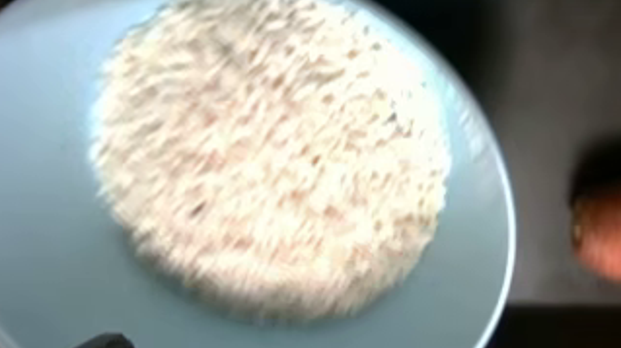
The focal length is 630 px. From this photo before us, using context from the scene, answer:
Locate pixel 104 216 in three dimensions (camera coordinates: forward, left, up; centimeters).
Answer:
(17.8, 5.2, -1.1)

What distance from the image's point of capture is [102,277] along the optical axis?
17.6 cm

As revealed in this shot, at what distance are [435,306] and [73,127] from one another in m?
0.10

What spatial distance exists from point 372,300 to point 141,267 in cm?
6.3

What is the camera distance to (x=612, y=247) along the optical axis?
0.15m

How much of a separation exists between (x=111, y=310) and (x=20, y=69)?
6.4 centimetres

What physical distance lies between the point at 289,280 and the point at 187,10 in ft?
0.25

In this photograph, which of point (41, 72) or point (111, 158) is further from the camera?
point (111, 158)

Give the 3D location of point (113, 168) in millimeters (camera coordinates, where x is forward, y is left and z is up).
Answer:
(175, 49, 2)

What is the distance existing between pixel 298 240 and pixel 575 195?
7.9 centimetres

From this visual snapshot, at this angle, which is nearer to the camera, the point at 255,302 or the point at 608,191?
the point at 608,191

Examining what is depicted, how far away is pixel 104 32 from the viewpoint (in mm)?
154

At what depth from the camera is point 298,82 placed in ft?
0.52

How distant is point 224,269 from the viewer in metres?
0.18

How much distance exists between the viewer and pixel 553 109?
16.3 centimetres

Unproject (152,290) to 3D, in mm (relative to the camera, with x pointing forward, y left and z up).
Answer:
(185, 41, -31)

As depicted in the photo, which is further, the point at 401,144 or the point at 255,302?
the point at 255,302

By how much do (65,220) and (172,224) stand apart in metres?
0.03

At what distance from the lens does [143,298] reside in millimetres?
183

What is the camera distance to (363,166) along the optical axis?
0.17 meters

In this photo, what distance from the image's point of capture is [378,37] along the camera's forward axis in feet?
0.49
